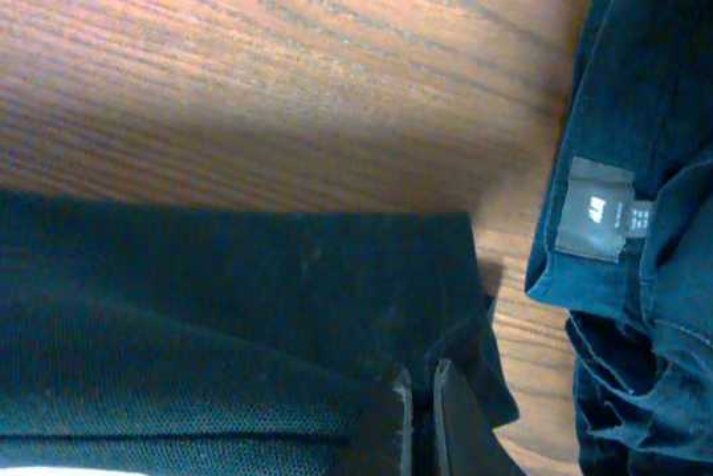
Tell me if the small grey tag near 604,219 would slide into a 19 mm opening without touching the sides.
no
